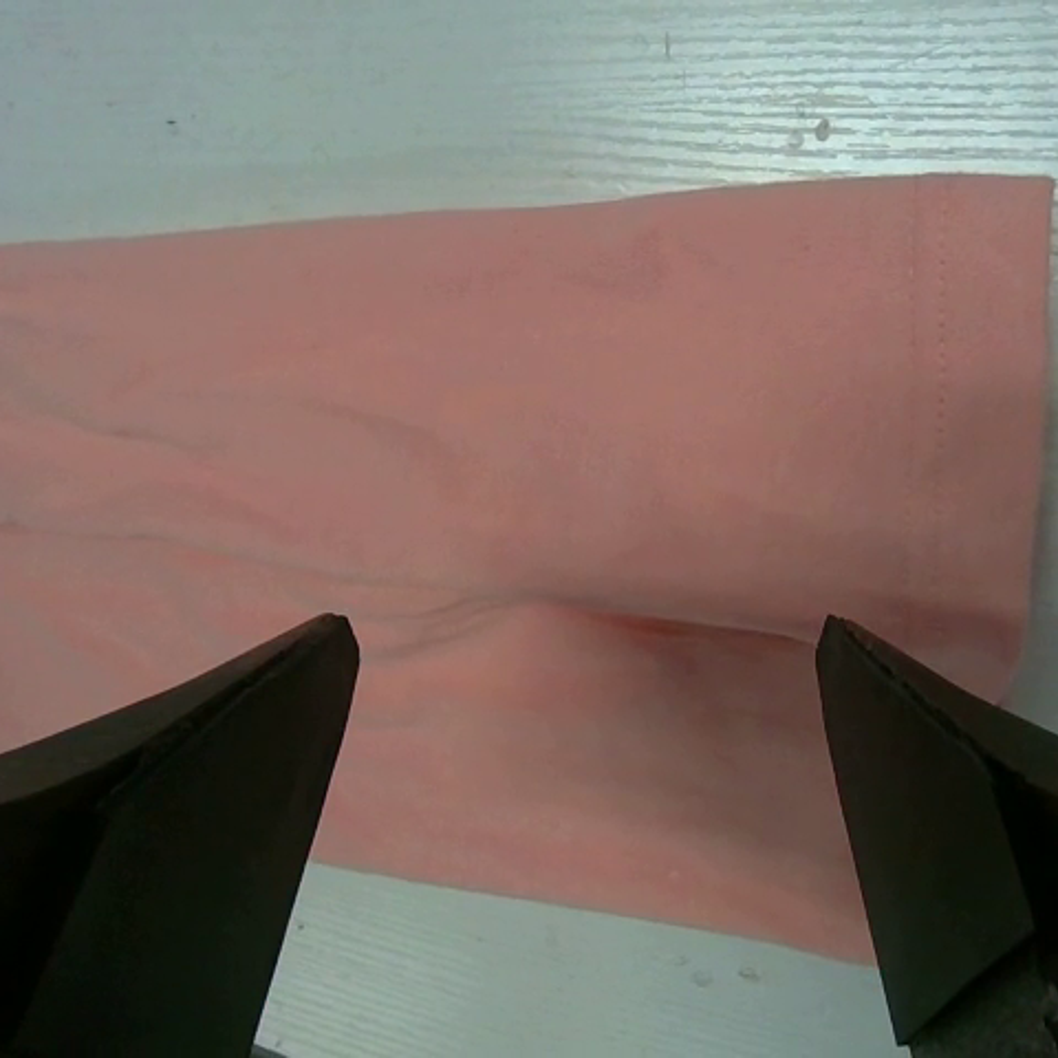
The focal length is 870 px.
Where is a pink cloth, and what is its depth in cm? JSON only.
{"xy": [585, 452], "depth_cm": 22.5}
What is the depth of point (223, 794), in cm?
10.1
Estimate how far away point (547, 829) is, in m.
0.263
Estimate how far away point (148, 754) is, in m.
0.086
